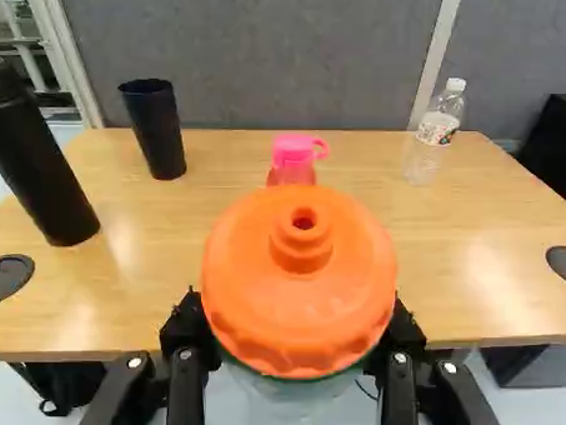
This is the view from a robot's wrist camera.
which way does the black cup need to move to get to the pink bottle? left or right?
[A] left
[B] right
[B]
Is the black cup more than 4.5 cm wide?
[A] Yes
[B] No
[A]
